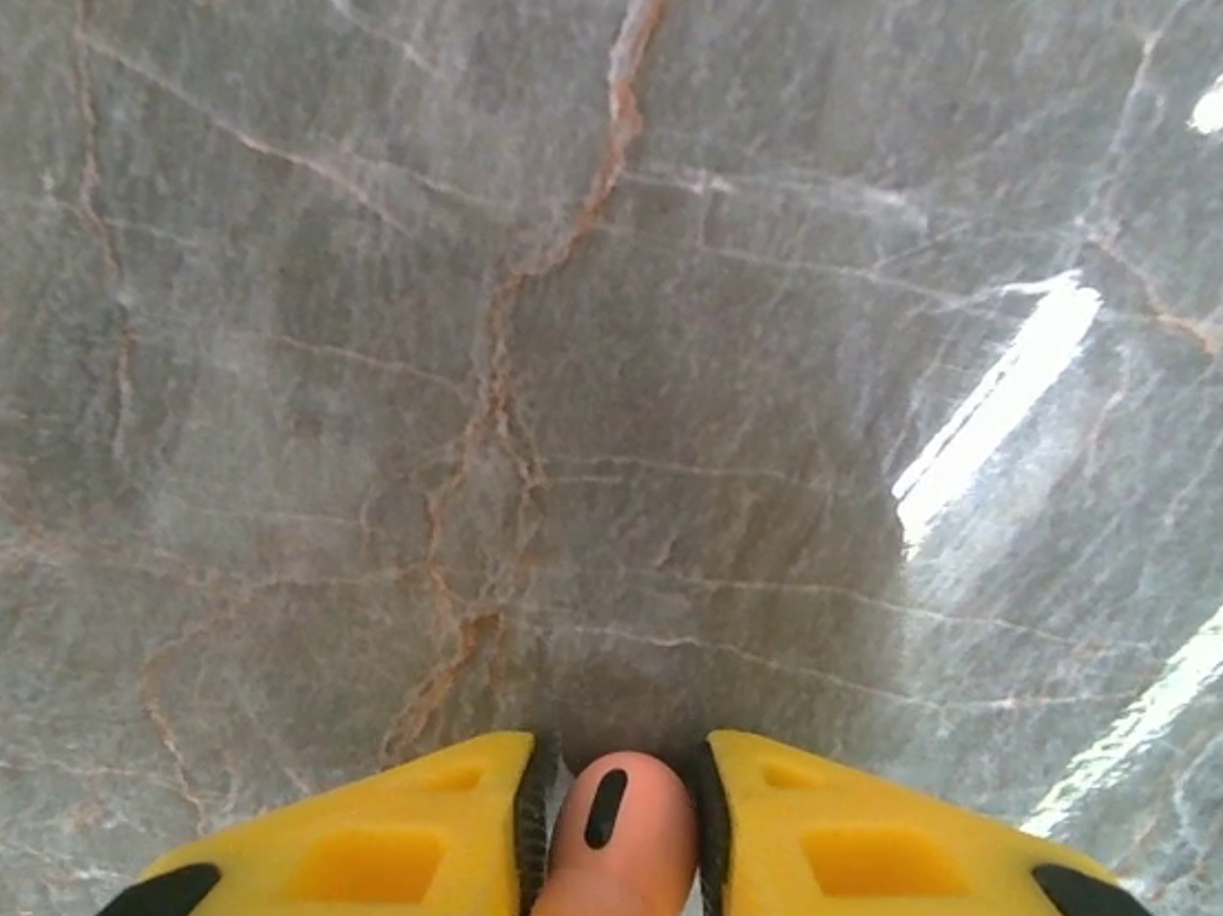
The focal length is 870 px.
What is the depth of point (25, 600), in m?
0.085
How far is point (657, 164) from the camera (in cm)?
6.7
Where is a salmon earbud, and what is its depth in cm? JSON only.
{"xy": [611, 899], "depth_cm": 7.8}
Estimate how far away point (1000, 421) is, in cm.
7.6
